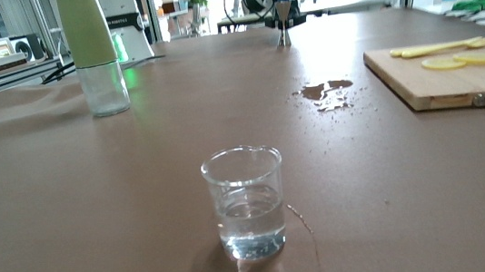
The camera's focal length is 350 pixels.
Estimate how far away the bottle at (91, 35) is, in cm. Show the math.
Real span ≈ 6.6 cm
Edge pixels: (68, 43), (108, 30)
Apparent span = √((108 - 68)² + (43 - 30)²) = 42 px
Depth = focal length · real span / apparent span = 350 · 6.6 / 42 = 55.0 cm
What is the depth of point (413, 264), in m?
0.201
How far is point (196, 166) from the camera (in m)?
0.364
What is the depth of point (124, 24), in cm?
107.8
